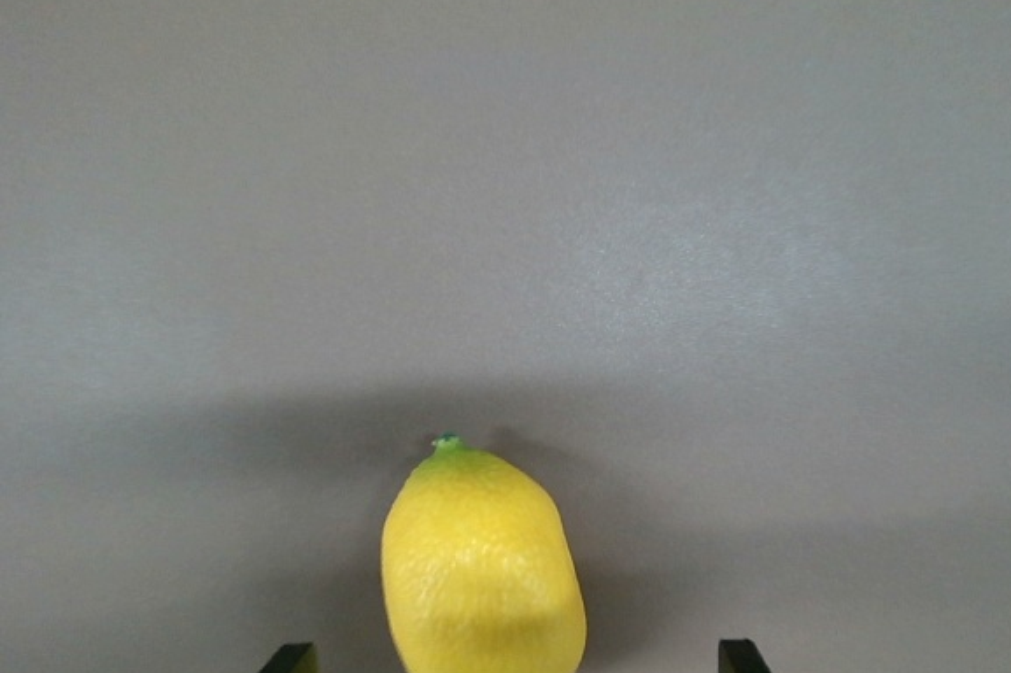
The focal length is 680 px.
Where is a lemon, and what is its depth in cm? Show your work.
Location: (484, 582)
Endpoints: (384, 607), (572, 555)
Apparent size = sqrt((572 - 384)**2 + (607 - 555)**2) = 195 px
Real size ~ 5.9 cm
Depth = focal length * real size / apparent size = 680 * 5.9 / 195 = 20.6 cm
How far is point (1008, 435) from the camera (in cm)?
24.1
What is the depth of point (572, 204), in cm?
23.4
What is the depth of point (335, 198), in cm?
23.4
